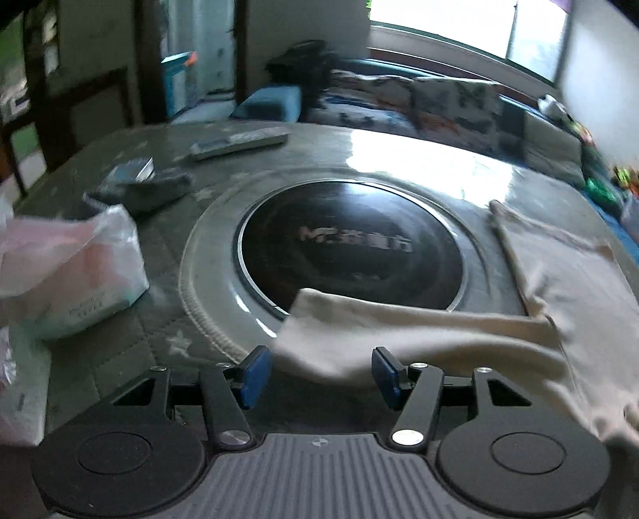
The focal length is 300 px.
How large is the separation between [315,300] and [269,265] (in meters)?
0.07

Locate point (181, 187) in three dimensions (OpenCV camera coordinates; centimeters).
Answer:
(-15.5, -10.7, 29.6)

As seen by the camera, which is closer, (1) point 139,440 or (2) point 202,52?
(1) point 139,440

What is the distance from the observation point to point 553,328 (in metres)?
0.19

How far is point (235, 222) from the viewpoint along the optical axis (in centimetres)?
28.1

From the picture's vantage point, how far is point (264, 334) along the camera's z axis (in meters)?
0.20

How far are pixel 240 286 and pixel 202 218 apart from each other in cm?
10.2

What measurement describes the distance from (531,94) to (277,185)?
2866mm

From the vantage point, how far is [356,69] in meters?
1.36

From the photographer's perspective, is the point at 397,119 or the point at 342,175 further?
the point at 397,119

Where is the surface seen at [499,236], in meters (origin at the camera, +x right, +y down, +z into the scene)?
(0.215, -0.055, 0.304)

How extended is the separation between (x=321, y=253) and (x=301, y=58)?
59.15 inches

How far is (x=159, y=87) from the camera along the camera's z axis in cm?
159.6

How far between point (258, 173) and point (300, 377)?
0.878 feet

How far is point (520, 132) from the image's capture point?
1468mm

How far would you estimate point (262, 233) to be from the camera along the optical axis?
0.902 ft

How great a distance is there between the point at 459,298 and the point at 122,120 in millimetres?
2391

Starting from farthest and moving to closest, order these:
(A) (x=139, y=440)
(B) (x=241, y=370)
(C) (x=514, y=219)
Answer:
(C) (x=514, y=219) → (B) (x=241, y=370) → (A) (x=139, y=440)

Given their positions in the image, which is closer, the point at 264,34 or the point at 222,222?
the point at 222,222

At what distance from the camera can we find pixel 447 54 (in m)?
1.66

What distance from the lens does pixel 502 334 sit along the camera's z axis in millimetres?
197

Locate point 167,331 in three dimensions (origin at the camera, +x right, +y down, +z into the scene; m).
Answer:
(-0.108, 0.035, 0.190)

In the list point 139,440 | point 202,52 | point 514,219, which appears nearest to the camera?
point 139,440
